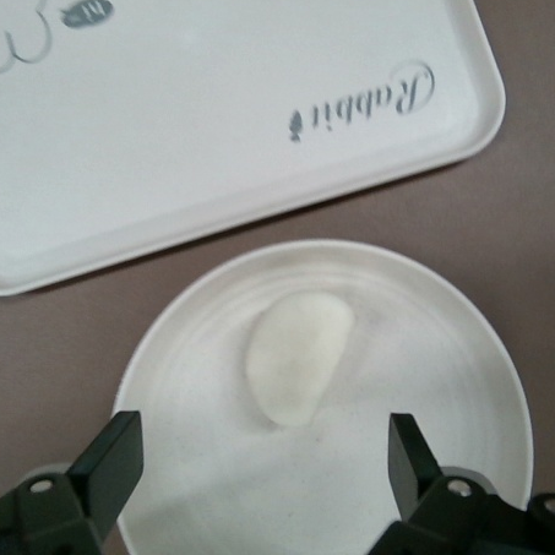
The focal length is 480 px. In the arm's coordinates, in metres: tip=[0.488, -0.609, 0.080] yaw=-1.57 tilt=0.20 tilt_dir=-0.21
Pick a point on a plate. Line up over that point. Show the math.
Plate: at (234, 482)
Where the gripper would land: (266, 420)
Gap right in the picture ≈ -0.016 m
Gap up in the picture ≈ -0.036 m
Picture right, in the arm's axes = (cos(yaw), sin(yaw)) = (cos(-1.57), sin(-1.57)) = (0.001, -1.000)
Picture up, in the arm's axes = (-sin(yaw), cos(yaw)) = (1.000, 0.001)
Move = gap right × picture right + gap up × picture up = -0.016 × (0.001, -1.000) + (-0.036) × (1.000, 0.001) = (-0.036, 0.016) m
Target = tip + move = (0.488, -0.609) + (-0.036, 0.016) = (0.452, -0.593) m
Length of the move = √((-0.036)² + 0.016²) = 0.039 m
Lined up before moving (within 0.02 m)? 0.039 ≥ 0.02, so no
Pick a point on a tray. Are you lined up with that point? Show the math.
Tray: at (107, 117)
Where the gripper would land: (266, 420)
Gap right in the picture ≈ -0.084 m
Gap up in the picture ≈ 0.152 m
Picture right, in the arm's axes = (cos(yaw), sin(yaw)) = (cos(-1.57), sin(-1.57)) = (0.001, -1.000)
Picture up, in the arm's axes = (-sin(yaw), cos(yaw)) = (1.000, 0.001)
Move = gap right × picture right + gap up × picture up = -0.084 × (0.001, -1.000) + 0.152 × (1.000, 0.001) = (0.152, 0.084) m
Target = tip + move = (0.488, -0.609) + (0.152, 0.084) = (0.640, -0.525) m
Length of the move = √(0.152² + 0.084²) = 0.174 m
Lined up (within 0.02 m)? 0.174 ≥ 0.02, so no
